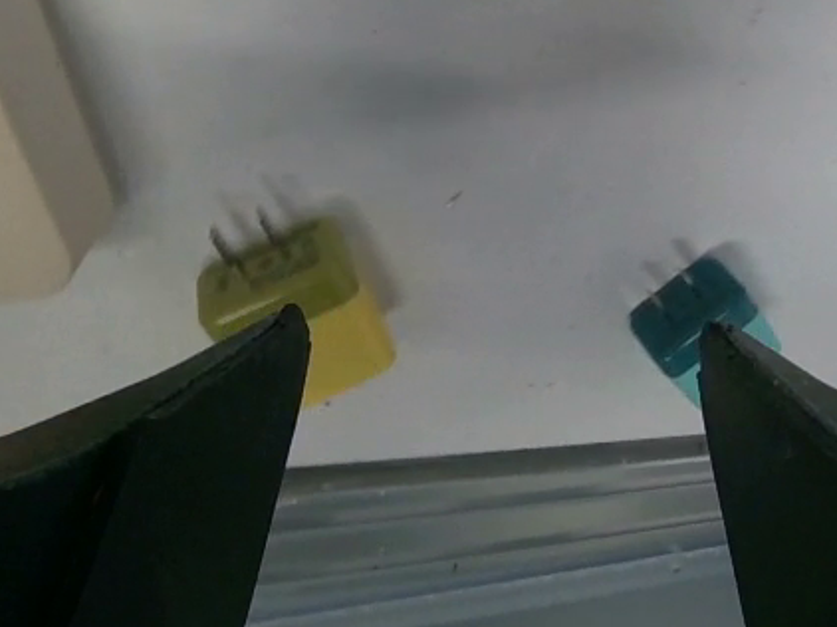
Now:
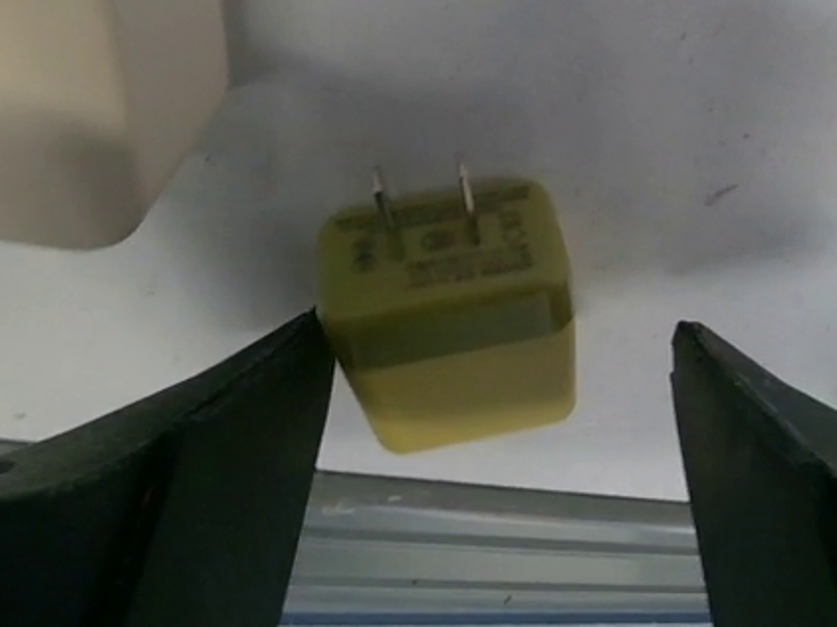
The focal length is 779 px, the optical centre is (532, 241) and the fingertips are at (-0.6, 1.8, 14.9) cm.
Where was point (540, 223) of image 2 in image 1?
[326, 239]
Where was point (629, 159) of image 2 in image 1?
[384, 190]
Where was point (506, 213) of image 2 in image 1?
[304, 238]
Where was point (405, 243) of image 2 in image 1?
[247, 269]
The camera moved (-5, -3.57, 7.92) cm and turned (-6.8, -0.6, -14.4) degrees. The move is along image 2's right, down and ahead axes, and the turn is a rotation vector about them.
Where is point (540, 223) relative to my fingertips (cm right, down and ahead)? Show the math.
Same point in image 1: (326, 239)
Lens distortion: small
With the camera's turn undone = (326, 239) rotated by (6.8, 0.6, 14.4) degrees = (351, 96)
Disparity in x = 351 - 540 = -189 px
Pixels from centre = 351 - 532 = -181 px
Depth = (focal length · move right - pixels from centre · move ahead) / disparity = (779 · (-5) - (-181) · 7.92) / (-189) = (-3895 - (-1433.52)) / (-189) = -2461.48 / (-189) = 13.0 cm
Right of the camera = (x - centre x) · depth / focal length = (540 - 532) · 13.0 / 779 = 0.1 cm
Down from the camera = (y - centre y) · depth / focal length = (223 - 241) · 13.0 / 779 = -0.3 cm
Offset = (right, down, depth) - fingertips = (0.1, -0.3, 13.0) - (-0.6, 1.8, 14.9) = (0.7, -2.1, -1.9) cm
Would the fingertips close on that exact spot? no
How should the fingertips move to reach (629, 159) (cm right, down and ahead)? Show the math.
Same point in image 1: (384, 190)
Lens distortion: small
With the camera's turn undone = (384, 190) rotated by (6.8, 0.6, 14.4) degrees = (419, 62)
Disparity in x = 419 - 629 = -210 px
Pixels from centre = 419 - 532 = -113 px
Depth = (focal length · move right - pixels from centre · move ahead) / disparity = (779 · (-5) - (-113) · 7.92) / (-210) = (-3895 - (-894.96)) / (-210) = -3000.04 / (-210) = 14.3 cm
Right of the camera = (x - centre x) · depth / focal length = (629 - 532) · 14.3 / 779 = 1.8 cm
Down from the camera = (y - centre y) · depth / focal length = (159 - 241) · 14.3 / 779 = -1.5 cm
Offset = (right, down, depth) - fingertips = (1.8, -1.5, 14.3) - (-0.6, 1.8, 14.9) = (2.4, -3.3, -0.6) cm
Would the fingertips close on that exact spot? no
